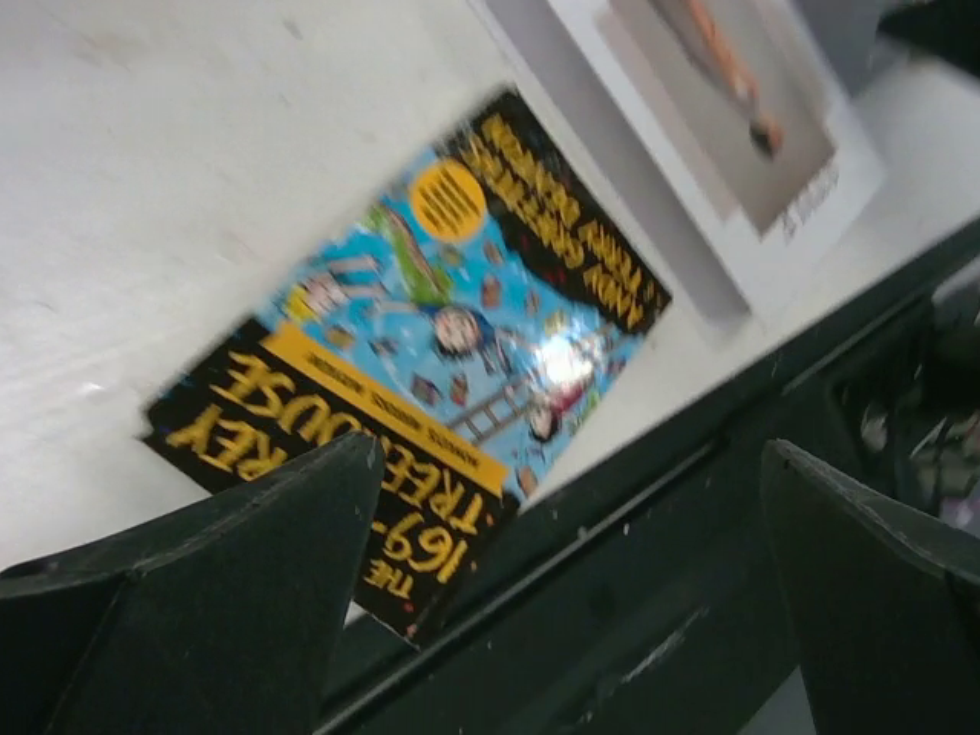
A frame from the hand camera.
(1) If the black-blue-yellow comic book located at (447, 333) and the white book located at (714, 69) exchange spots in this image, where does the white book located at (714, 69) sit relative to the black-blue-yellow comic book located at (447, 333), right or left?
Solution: left
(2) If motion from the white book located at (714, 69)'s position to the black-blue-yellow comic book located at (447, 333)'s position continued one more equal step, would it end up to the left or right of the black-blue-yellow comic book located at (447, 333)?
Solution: left
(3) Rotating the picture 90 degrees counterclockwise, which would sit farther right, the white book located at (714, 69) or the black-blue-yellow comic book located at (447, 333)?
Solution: the black-blue-yellow comic book
